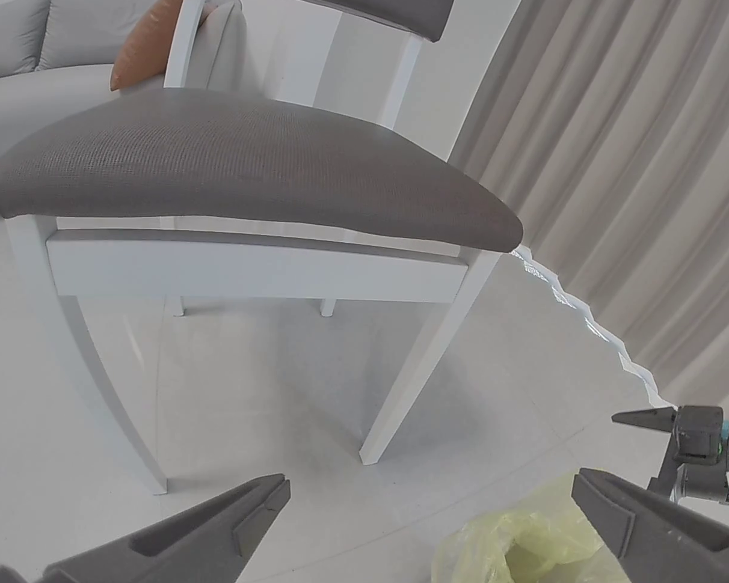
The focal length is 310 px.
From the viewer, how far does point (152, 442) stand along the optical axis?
16.76 inches

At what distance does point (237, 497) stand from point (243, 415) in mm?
495

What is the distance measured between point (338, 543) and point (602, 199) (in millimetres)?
1604

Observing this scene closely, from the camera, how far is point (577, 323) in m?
1.13

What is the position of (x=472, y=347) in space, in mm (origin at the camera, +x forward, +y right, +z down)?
(816, 297, 155)

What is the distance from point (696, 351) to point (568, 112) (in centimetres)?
128.3

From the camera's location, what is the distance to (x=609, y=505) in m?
0.05

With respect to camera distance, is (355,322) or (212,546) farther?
(355,322)

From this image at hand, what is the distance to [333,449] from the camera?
19.69 inches

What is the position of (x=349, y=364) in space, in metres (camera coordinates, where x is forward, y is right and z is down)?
(0.666, -0.034, 0.157)

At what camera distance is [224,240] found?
0.18m

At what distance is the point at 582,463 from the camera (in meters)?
0.56

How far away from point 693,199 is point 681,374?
0.68 m

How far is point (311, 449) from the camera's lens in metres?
0.49

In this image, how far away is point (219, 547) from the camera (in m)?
0.06

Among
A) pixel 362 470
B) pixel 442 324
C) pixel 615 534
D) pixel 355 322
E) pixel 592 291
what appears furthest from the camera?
pixel 592 291

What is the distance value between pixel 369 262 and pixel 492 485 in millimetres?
525

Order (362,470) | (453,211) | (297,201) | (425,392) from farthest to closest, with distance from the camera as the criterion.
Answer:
(425,392), (362,470), (453,211), (297,201)

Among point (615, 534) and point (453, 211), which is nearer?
point (615, 534)

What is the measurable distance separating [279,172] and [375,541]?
0.49 metres

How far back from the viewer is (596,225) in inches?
46.09

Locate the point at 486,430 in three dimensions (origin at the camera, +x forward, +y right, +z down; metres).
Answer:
(0.597, 0.258, 0.300)

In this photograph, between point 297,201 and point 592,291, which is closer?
point 297,201
